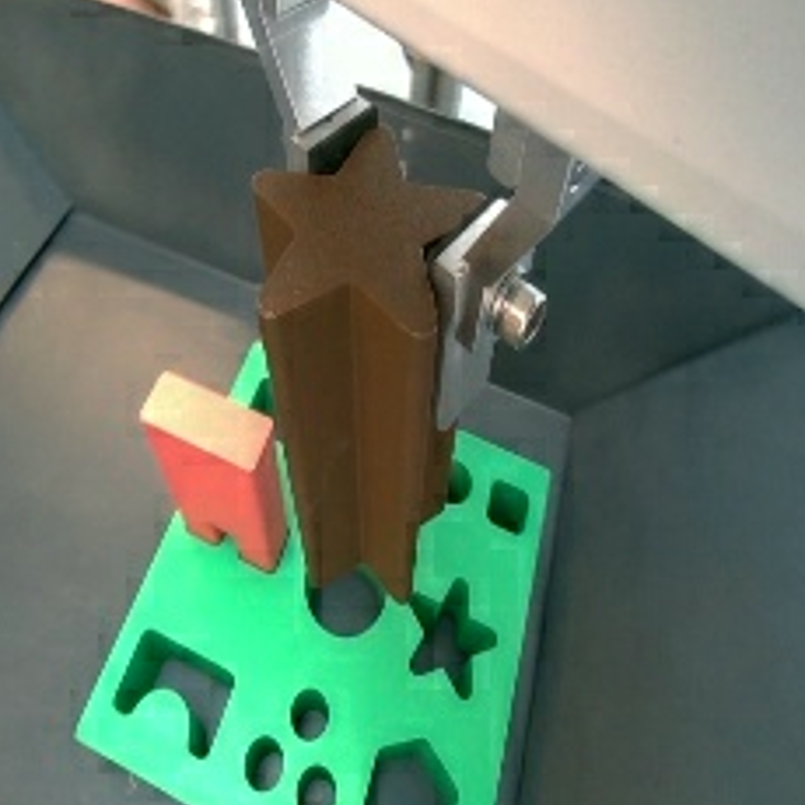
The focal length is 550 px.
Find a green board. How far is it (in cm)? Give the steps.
Pixel: (264, 771)
Edges: (130, 613), (516, 680)
Span in the image = √((516 - 130)² + (680 - 613)²) = 392 px
Real span ≈ 23.6 cm
Distance = focal length × real span / span in the image = 550 × 23.6 / 392 = 33.1 cm
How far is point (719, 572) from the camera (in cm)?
31.6
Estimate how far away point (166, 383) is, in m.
0.278
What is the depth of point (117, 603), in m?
0.384
